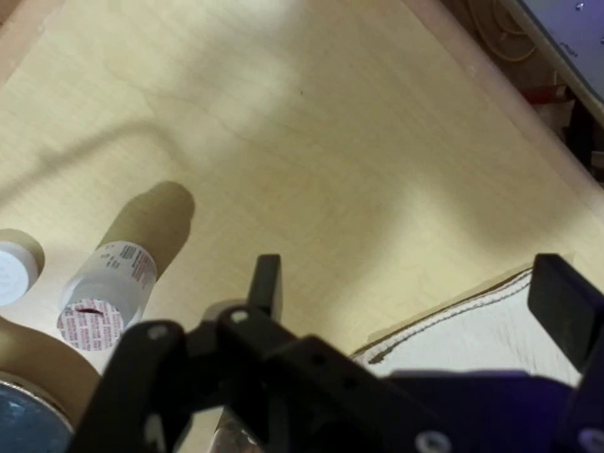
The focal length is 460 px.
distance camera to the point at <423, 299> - 414 millimeters
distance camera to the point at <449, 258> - 406 millimeters
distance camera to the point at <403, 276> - 405 millimeters
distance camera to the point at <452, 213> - 396 millimeters
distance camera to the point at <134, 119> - 339 millimeters
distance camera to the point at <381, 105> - 362 millimeters
